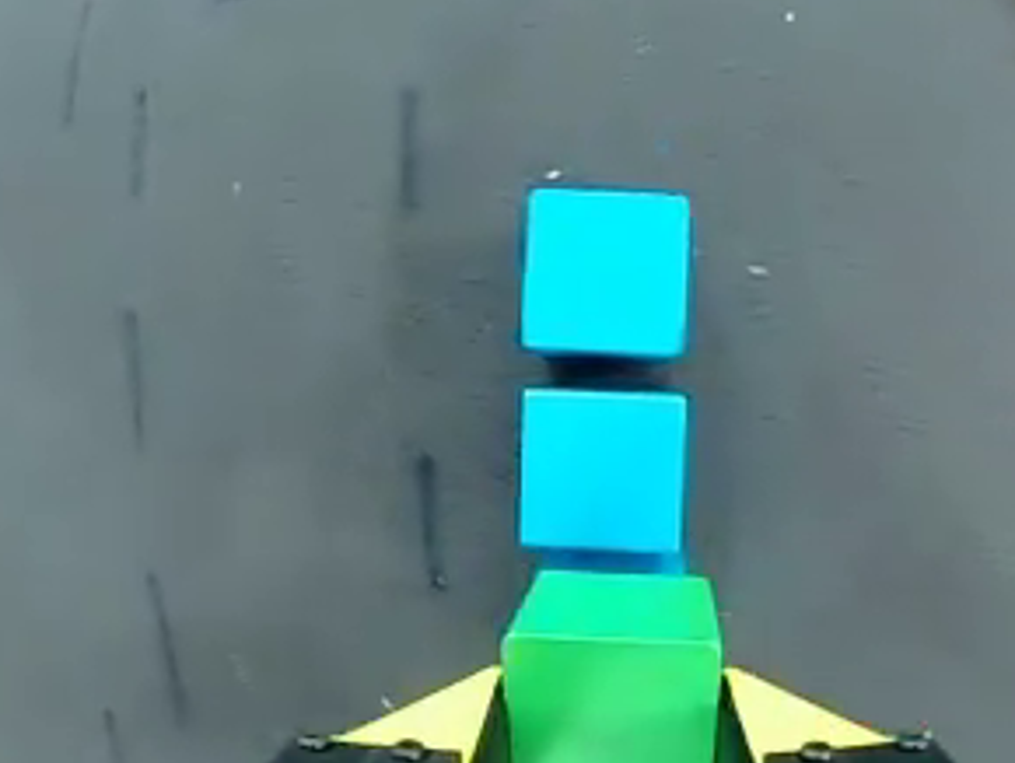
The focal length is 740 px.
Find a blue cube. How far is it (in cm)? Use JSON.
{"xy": [603, 253], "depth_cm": 13.5}
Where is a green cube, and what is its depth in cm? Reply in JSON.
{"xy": [614, 656], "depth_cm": 9.8}
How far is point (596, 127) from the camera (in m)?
0.163
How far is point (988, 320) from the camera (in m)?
0.160
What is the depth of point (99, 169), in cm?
16.8
